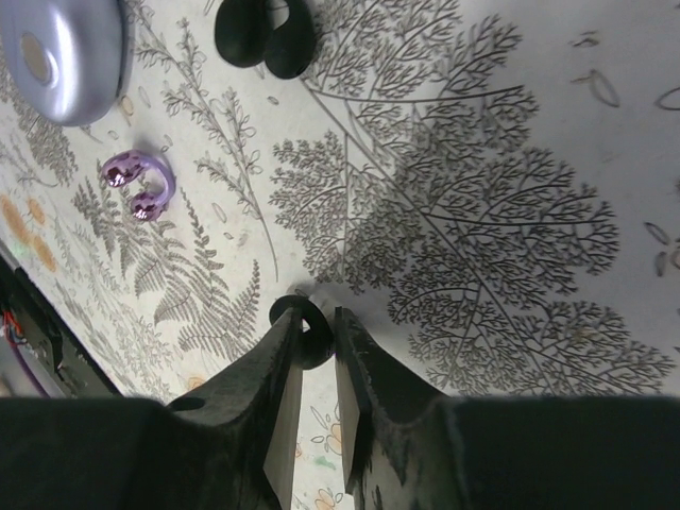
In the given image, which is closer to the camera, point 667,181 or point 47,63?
point 667,181

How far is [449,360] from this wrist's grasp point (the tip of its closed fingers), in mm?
43

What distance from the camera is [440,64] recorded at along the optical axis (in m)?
0.100

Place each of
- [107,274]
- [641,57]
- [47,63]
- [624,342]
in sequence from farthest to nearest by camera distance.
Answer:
[107,274] → [47,63] → [624,342] → [641,57]

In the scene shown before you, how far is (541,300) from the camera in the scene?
0.358 ft

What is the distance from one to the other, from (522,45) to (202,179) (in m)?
0.117

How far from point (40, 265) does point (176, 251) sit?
0.199 m

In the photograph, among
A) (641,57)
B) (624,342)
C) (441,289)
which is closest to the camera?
(641,57)

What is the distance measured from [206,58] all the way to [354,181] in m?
0.063

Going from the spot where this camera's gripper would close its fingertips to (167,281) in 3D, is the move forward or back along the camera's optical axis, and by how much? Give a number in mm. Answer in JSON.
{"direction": "forward", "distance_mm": 68}

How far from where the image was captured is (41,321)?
372 mm

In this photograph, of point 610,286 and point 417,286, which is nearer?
point 610,286

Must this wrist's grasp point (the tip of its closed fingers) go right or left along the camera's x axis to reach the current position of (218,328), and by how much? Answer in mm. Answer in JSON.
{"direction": "left", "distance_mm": 48}

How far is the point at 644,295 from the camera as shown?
9.5cm

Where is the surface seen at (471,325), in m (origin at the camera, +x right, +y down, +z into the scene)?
(0.035, 0.019, 0.124)

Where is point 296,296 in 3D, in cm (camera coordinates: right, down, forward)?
(-1.5, 1.5, 15.8)

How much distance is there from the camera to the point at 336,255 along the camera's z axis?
0.143m

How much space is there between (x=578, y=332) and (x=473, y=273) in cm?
2.7

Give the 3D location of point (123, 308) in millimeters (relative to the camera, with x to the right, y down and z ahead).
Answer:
(-128, 32, 265)

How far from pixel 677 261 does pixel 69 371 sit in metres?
0.448

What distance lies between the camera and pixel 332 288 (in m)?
0.150

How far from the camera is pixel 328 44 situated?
0.114 m

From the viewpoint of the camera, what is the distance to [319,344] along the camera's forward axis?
0.154 metres

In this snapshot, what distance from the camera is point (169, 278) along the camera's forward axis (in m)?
0.215

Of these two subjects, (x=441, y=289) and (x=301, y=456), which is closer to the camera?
(x=441, y=289)

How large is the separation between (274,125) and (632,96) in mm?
89

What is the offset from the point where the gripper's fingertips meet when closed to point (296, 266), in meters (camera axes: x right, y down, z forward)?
(-0.008, -0.016, 0.007)
